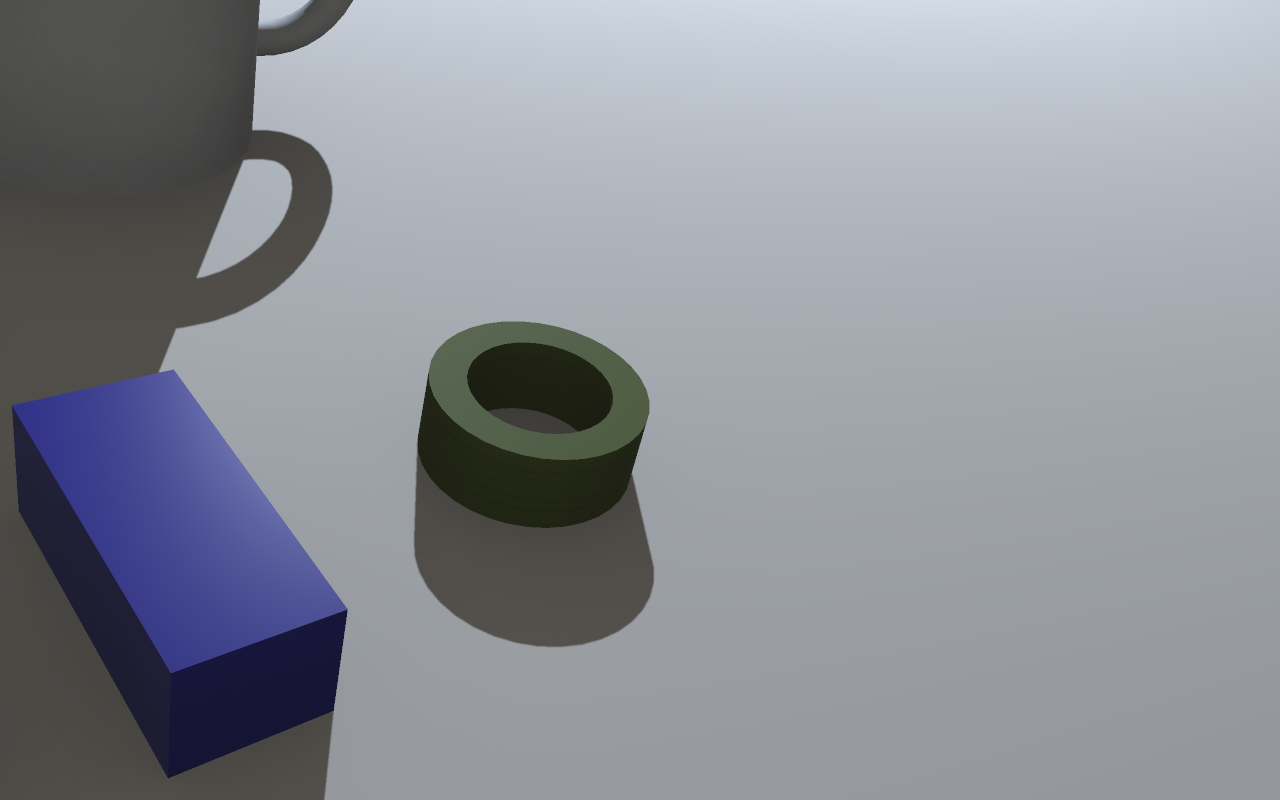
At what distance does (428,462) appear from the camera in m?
0.286

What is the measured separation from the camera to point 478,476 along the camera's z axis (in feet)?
0.906

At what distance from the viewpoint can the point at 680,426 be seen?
0.322m

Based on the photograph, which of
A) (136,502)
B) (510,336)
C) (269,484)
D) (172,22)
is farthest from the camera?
(172,22)

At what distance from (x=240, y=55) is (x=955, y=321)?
0.696ft

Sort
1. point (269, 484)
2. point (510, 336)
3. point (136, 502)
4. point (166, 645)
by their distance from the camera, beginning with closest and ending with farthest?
point (166, 645), point (136, 502), point (269, 484), point (510, 336)

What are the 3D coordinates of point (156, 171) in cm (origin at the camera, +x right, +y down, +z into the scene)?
(-12.5, -5.9, 34.7)

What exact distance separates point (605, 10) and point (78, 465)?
0.347 metres

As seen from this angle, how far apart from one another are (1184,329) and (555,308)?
0.206m

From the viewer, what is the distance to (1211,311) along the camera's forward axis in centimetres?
43.6

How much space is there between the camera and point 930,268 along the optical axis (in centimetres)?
41.5

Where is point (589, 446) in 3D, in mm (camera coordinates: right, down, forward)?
(-10, 10, 277)

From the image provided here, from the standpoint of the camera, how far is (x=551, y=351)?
0.996 ft

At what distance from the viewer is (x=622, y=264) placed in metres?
0.375

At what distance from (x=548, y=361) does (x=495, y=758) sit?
10.1 centimetres

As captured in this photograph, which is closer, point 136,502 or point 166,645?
point 166,645

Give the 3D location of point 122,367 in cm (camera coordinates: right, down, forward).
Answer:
(-11.3, -0.7, 29.3)

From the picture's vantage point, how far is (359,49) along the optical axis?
0.447m

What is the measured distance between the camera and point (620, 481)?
0.948 feet

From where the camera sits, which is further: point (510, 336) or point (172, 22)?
point (172, 22)

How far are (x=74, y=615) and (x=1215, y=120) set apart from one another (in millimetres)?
519

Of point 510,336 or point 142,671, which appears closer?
point 142,671
